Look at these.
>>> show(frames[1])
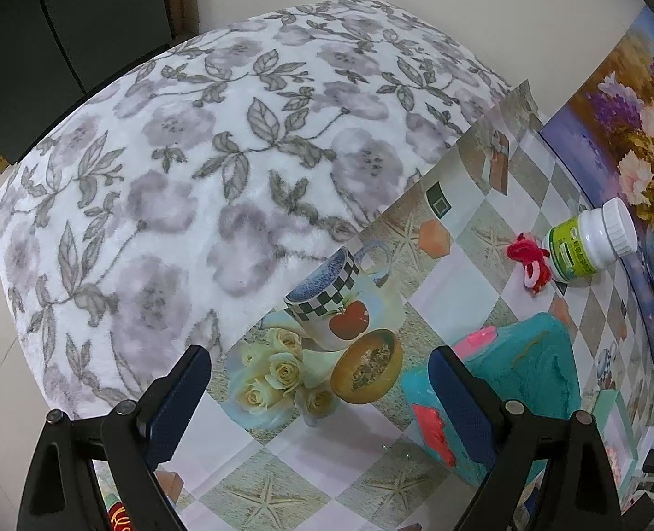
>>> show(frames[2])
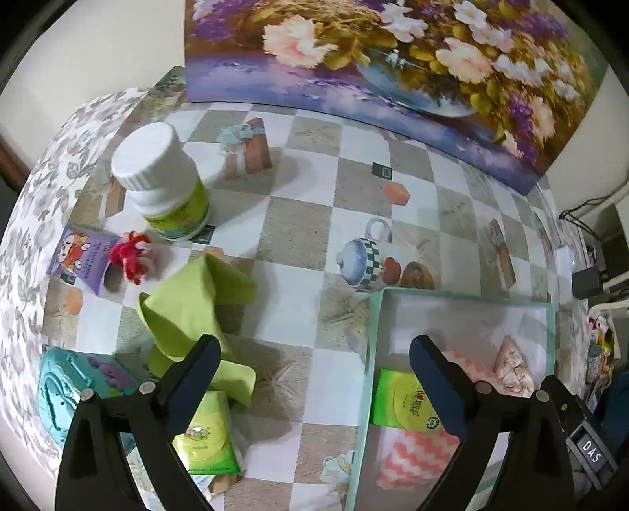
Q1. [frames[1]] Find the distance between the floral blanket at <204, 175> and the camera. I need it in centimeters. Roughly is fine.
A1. 19 cm

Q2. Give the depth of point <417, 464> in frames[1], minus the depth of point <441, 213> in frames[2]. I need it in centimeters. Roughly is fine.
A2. -9 cm

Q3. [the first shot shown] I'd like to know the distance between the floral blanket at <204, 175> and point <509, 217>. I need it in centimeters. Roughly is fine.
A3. 27 cm

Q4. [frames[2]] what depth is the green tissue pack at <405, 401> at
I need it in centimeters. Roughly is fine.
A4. 16 cm

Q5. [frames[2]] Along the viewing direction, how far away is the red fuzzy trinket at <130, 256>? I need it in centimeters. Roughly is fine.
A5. 17 cm

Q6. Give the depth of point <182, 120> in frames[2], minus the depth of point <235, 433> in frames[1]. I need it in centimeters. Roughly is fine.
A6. 10 cm

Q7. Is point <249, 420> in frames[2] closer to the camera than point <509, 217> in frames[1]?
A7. yes

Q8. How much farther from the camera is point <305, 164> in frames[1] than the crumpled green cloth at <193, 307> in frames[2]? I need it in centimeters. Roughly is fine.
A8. 5 cm

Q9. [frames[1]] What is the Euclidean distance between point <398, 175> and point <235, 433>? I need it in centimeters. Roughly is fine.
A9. 22 cm

